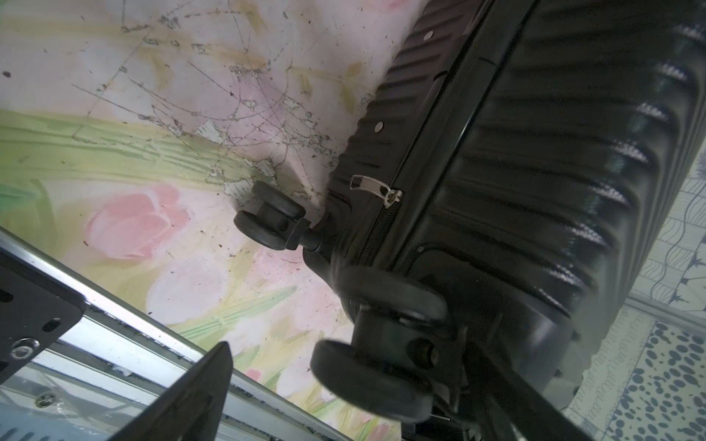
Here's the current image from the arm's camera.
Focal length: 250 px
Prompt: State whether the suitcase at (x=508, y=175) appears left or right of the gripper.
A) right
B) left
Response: A

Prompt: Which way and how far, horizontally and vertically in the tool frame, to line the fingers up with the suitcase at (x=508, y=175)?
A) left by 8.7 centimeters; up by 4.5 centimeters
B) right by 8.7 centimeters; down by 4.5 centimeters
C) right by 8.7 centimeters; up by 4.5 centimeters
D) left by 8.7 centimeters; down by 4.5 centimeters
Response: C

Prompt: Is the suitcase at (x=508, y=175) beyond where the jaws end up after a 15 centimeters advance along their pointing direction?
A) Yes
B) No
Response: B

